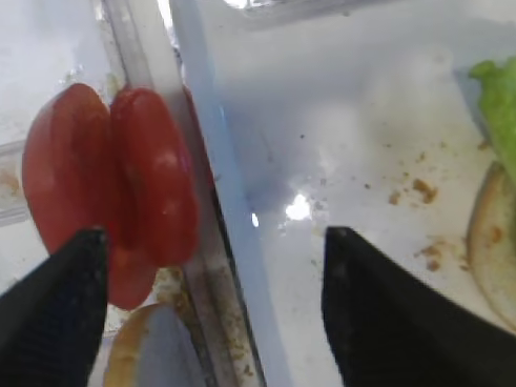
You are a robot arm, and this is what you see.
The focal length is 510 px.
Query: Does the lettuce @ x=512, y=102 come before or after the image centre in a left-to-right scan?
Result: after
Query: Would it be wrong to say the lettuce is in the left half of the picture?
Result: yes
